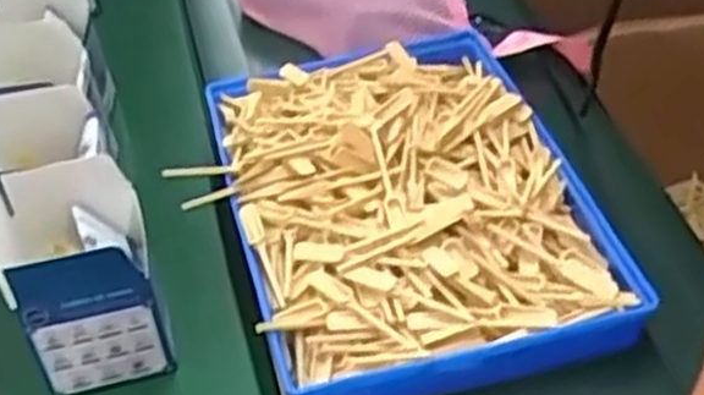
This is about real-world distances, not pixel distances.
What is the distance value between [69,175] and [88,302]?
0.280 feet

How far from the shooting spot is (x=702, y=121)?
1317mm

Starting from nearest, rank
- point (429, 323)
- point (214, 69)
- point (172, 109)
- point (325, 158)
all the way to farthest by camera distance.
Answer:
point (429, 323) → point (325, 158) → point (214, 69) → point (172, 109)

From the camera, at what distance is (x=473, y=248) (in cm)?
61.8

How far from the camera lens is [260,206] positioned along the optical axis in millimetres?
658

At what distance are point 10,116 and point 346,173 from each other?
235 mm

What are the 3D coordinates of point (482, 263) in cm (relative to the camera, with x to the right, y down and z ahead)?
(8.1, 4.1, 60.3)

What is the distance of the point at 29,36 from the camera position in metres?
0.712

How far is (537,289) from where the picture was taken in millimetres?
605

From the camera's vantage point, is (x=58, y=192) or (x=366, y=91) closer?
(x=58, y=192)

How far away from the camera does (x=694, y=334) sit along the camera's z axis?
829 millimetres

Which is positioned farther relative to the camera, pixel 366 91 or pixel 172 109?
pixel 172 109

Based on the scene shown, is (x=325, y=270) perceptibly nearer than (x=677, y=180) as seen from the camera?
Yes

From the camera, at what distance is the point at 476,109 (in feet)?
2.306

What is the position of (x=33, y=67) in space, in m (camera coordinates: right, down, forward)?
(-0.251, -0.102, 0.744)

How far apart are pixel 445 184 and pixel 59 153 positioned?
0.276 m

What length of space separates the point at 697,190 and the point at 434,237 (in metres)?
0.839

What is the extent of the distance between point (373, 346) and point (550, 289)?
0.117m

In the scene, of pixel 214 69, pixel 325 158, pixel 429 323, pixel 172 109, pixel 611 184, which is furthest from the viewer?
pixel 172 109

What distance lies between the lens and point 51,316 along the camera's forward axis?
1.822ft

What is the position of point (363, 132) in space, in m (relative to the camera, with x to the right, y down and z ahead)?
(0.008, -0.045, 0.673)

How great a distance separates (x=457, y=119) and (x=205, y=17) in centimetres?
32.9

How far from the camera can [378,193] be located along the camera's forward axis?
0.656 metres
